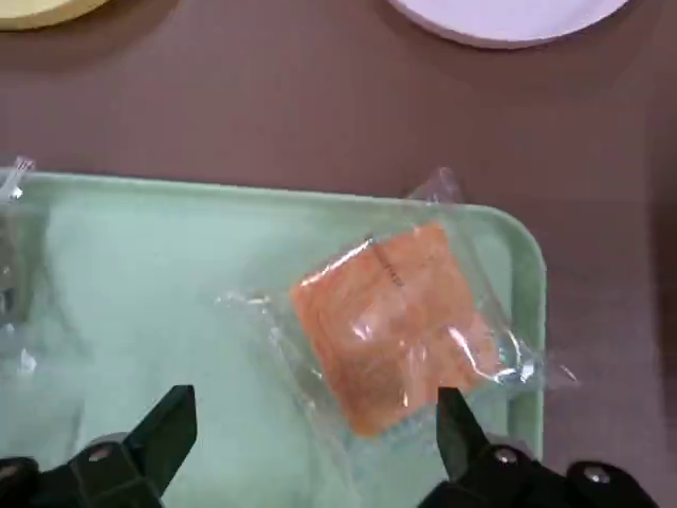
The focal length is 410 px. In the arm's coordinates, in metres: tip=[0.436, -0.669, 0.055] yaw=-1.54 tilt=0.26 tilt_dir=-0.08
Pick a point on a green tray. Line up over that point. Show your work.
Green tray: pixel (159, 275)
Going straight down, the gripper lands at: (320, 384)
Offset right in the picture ~ -0.087 m
Offset up in the picture ~ 0.051 m
Picture right, in the arm's axes = (cos(yaw), sin(yaw)) = (cos(-1.54), sin(-1.54)) = (0.031, -1.000)
Picture up, in the arm's axes = (-sin(yaw), cos(yaw)) = (1.000, 0.031)
Move = offset right * picture right + offset up * picture up = -0.087 * (0.031, -1.000) + 0.051 * (1.000, 0.031) = (0.048, 0.089) m
Goal = tip + move = (0.436, -0.669) + (0.048, 0.089) = (0.484, -0.580) m
Length of the move = sqrt(0.048**2 + 0.089**2) = 0.101 m
Lined up already (within 0.02 m)? 0.101 >= 0.02, so no
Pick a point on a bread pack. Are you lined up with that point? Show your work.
Bread pack: pixel (397, 318)
Going straight down, the gripper lands at: (320, 384)
Offset right in the picture ~ 0.033 m
Offset up in the picture ~ 0.028 m
Picture right, in the arm's axes = (cos(yaw), sin(yaw)) = (cos(-1.54), sin(-1.54)) = (0.031, -1.000)
Picture up, in the arm's axes = (-sin(yaw), cos(yaw)) = (1.000, 0.031)
Move = offset right * picture right + offset up * picture up = 0.033 * (0.031, -1.000) + 0.028 * (1.000, 0.031) = (0.029, -0.032) m
Goal = tip + move = (0.436, -0.669) + (0.029, -0.032) = (0.465, -0.701) m
Length of the move = sqrt(0.029**2 + (-0.032)**2) = 0.043 m
Lined up (within 0.02 m)? 0.043 >= 0.02, so no
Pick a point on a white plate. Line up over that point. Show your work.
White plate: pixel (509, 16)
Going straight down, the gripper lands at: (320, 384)
Offset right in the picture ~ 0.104 m
Offset up in the picture ~ 0.195 m
Picture right, in the arm's axes = (cos(yaw), sin(yaw)) = (cos(-1.54), sin(-1.54)) = (0.031, -1.000)
Picture up, in the arm's axes = (-sin(yaw), cos(yaw)) = (1.000, 0.031)
Move = offset right * picture right + offset up * picture up = 0.104 * (0.031, -1.000) + 0.195 * (1.000, 0.031) = (0.198, -0.098) m
Goal = tip + move = (0.436, -0.669) + (0.198, -0.098) = (0.634, -0.767) m
Length of the move = sqrt(0.198**2 + (-0.098)**2) = 0.221 m
Lined up already (within 0.02 m)? 0.221 >= 0.02, so no
